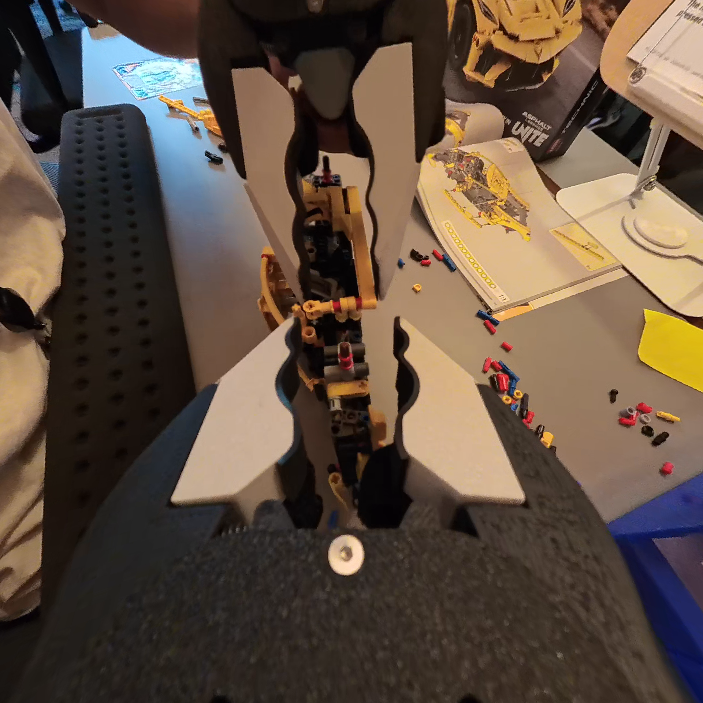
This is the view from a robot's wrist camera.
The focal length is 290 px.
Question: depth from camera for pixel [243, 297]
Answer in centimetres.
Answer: 30.2 centimetres

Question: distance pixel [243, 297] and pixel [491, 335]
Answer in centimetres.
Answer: 25.5 centimetres

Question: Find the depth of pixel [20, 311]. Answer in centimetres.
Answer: 21.9 centimetres

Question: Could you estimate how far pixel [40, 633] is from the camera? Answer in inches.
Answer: 7.0 inches

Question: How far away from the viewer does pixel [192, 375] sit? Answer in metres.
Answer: 0.255 metres

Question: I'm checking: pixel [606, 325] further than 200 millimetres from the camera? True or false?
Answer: True

